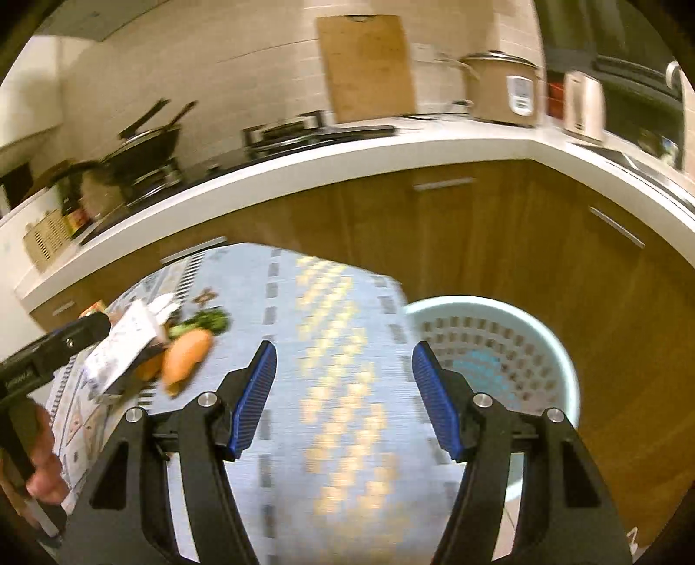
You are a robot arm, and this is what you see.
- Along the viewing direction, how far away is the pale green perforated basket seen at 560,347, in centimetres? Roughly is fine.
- 24 centimetres
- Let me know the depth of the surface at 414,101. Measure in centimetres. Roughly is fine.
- 82 centimetres
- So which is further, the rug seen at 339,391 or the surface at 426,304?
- The surface at 426,304
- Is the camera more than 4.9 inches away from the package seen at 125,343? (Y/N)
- Y
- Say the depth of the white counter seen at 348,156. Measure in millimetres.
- 400 millimetres
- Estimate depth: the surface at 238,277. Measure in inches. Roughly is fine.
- 13 inches
